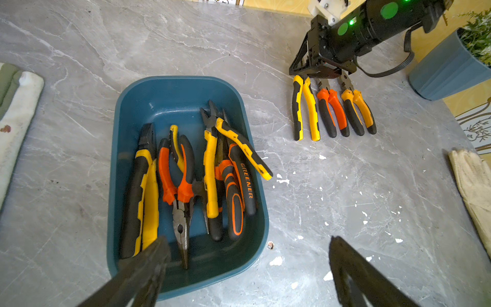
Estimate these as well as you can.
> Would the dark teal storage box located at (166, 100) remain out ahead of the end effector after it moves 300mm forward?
no
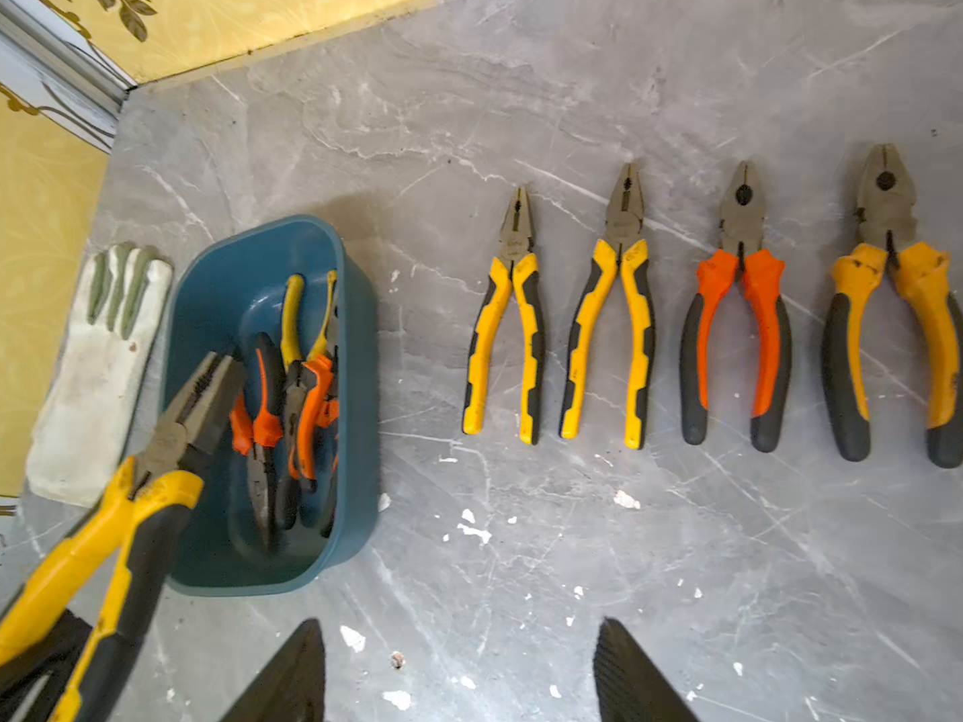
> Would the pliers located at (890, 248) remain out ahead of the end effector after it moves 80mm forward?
yes
